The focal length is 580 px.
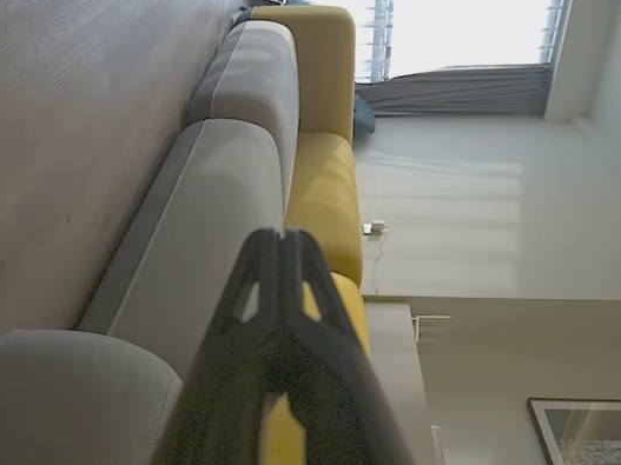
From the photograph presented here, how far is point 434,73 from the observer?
3.991 m

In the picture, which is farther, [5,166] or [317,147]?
[317,147]

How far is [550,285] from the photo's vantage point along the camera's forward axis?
265.7cm

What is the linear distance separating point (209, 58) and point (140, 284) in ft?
4.800

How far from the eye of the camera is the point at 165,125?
1745 millimetres

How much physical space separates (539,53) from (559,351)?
228.3cm

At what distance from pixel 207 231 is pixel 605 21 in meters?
3.757

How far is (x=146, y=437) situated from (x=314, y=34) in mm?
2592

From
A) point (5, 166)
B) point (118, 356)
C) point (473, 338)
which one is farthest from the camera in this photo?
point (473, 338)

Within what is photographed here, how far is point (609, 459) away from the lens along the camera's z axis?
235.0cm

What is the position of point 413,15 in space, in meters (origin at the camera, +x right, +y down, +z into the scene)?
(0.691, -1.467, 3.824)

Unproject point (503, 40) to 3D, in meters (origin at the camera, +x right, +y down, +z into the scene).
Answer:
(1.349, -1.344, 3.979)

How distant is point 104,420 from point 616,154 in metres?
4.100

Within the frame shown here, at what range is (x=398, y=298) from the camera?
2.487 meters

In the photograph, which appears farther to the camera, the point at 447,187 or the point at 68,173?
the point at 447,187

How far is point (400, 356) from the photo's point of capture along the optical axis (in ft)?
7.332

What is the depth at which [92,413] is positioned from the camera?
1.974 ft

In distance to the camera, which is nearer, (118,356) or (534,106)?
(118,356)

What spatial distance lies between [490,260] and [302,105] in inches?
47.83

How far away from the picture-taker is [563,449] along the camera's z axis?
93.04 inches

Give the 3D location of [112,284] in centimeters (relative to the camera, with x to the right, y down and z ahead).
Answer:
(-39.9, 10.3, 117.1)

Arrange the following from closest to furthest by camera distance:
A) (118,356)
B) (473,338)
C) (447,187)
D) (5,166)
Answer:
1. (118,356)
2. (5,166)
3. (473,338)
4. (447,187)

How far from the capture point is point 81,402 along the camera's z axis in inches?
24.04
